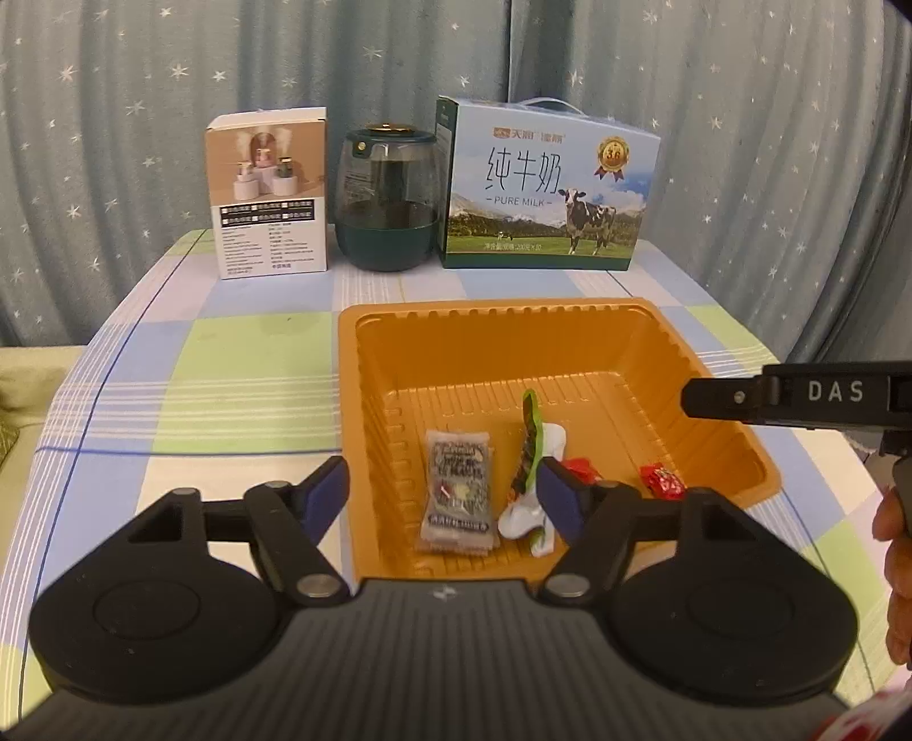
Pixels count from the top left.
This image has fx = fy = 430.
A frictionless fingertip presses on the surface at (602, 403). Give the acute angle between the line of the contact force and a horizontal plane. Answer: 88 degrees.
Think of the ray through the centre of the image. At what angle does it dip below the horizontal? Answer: 41 degrees.
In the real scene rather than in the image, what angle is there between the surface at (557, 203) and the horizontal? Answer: 87 degrees.
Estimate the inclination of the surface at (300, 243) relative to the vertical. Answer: 3 degrees.
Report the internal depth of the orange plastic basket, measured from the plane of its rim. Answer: 7 centimeters.
